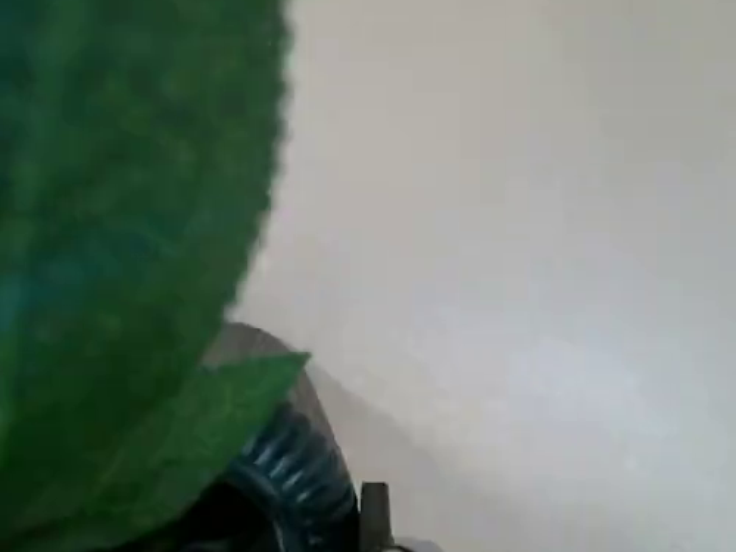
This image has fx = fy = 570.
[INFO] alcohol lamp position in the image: Alcohol lamp not found
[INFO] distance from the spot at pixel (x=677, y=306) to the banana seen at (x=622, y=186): No banana visible
